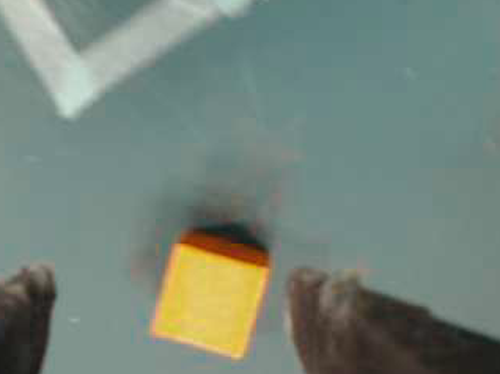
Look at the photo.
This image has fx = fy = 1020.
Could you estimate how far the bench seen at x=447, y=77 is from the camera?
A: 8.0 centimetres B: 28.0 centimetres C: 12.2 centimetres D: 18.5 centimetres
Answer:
B
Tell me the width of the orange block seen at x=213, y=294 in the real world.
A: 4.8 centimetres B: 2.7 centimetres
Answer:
B
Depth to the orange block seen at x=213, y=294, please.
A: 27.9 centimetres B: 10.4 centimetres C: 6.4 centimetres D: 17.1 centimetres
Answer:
A
